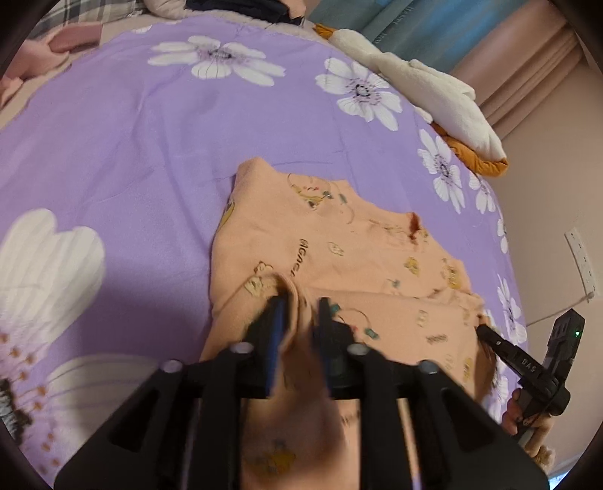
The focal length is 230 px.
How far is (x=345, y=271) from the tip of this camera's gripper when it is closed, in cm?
4.7

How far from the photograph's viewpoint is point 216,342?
0.309 feet

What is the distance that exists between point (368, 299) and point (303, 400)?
0.256 ft

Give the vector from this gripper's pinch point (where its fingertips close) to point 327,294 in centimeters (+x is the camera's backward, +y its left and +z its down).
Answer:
(-0.7, -1.5, -0.6)

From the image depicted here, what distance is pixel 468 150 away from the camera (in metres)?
0.58

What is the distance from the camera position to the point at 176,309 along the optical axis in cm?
10.1

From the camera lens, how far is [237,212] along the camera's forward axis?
0.440 ft

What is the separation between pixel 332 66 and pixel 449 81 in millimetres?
393

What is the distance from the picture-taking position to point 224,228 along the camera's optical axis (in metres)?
0.13

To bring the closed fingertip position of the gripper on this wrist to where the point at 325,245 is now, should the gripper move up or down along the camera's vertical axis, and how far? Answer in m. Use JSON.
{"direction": "up", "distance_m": 0.035}

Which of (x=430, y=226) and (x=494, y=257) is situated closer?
(x=430, y=226)

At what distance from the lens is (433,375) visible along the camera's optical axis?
60 millimetres

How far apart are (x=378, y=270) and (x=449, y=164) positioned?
577mm

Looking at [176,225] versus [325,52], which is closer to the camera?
[176,225]

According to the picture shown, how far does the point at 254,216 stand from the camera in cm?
13.9

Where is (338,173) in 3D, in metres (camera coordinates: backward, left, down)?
(-0.245, -0.040, -0.080)

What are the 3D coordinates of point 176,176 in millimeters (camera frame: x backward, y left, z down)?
(-137, 86, -48)

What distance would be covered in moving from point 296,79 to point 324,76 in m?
0.10

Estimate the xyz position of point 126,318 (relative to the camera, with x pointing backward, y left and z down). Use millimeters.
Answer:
(-85, 85, 35)

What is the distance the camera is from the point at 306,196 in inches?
7.51

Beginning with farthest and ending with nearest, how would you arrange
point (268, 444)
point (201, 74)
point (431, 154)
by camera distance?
point (431, 154) → point (201, 74) → point (268, 444)

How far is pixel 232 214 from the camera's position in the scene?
0.437 feet

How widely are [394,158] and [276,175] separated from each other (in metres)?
0.30

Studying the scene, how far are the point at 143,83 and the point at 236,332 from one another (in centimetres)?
26.6

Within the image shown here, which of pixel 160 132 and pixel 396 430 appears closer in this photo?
pixel 396 430

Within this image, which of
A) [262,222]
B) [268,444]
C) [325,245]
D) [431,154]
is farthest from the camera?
[431,154]

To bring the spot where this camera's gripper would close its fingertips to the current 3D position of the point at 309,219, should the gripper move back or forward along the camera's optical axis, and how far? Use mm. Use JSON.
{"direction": "forward", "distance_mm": 41}
